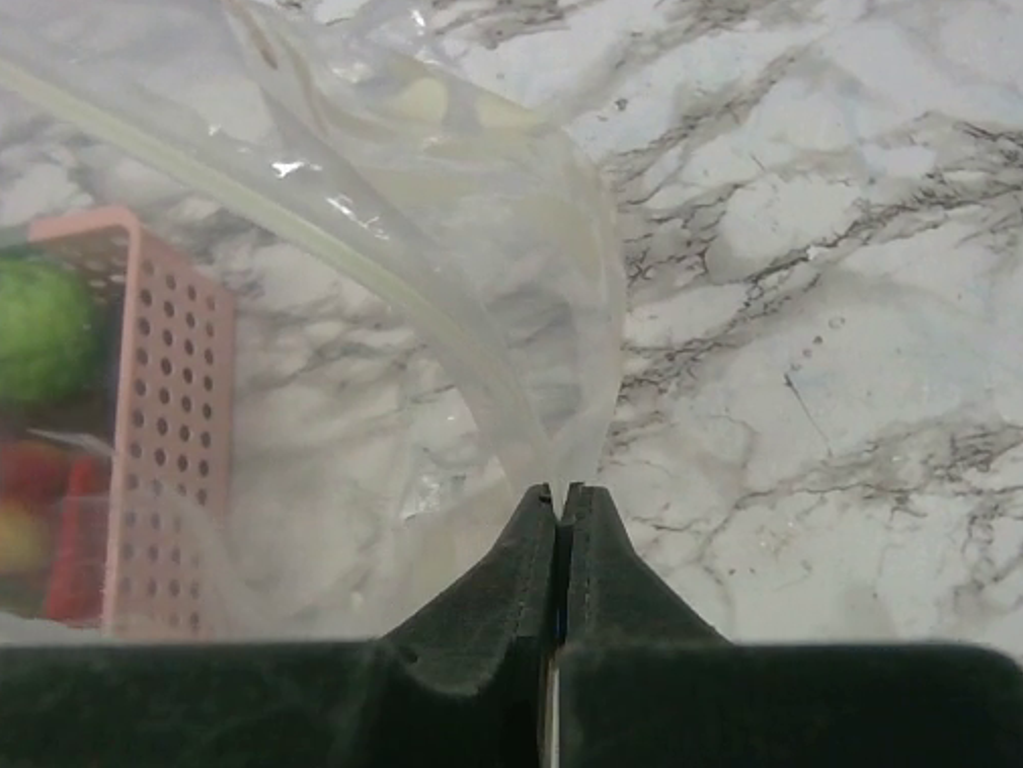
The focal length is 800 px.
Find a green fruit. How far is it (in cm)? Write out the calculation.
Location: (27, 339)
Opposite edges: (27, 258), (27, 406)
Size in pixels = 406 - 258 = 148 px
Actual size ≈ 7.1 cm
Distance from the camera = focal length * actual size / size in pixels = 800 * 7.1 / 148 = 38.4 cm
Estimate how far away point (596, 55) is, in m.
0.436
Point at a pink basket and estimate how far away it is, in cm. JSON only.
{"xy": [171, 444], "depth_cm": 37.3}
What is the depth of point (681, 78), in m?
0.421
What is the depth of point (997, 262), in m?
0.363
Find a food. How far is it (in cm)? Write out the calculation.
Location: (5, 531)
Opposite edges: (6, 501), (6, 574)
Size in pixels = 574 - 501 = 73 px
Actual size ≈ 3.3 cm
Distance from the camera = focal length * actual size / size in pixels = 800 * 3.3 / 73 = 36.2 cm
